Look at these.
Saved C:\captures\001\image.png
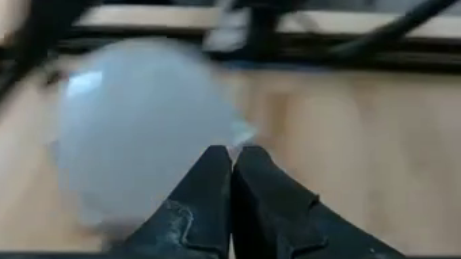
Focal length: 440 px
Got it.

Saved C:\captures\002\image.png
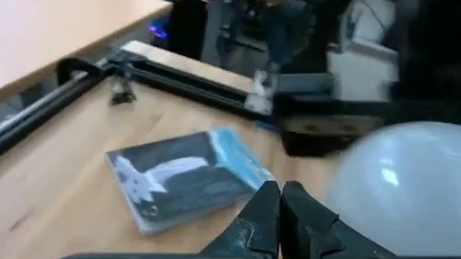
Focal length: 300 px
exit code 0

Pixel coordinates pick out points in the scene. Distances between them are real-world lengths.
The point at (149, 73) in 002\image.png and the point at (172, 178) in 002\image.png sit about 0.289 m from each other.
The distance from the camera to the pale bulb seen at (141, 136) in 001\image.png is 0.130 m.
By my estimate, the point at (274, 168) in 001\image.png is 0.091 m from the camera.
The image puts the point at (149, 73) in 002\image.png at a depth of 0.642 m.
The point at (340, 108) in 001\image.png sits 0.587 m from the camera.
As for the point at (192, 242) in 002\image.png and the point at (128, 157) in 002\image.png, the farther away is the point at (128, 157) in 002\image.png.
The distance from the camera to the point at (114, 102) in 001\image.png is 0.132 m.
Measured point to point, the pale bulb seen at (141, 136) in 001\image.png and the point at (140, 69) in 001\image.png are 0.021 m apart.
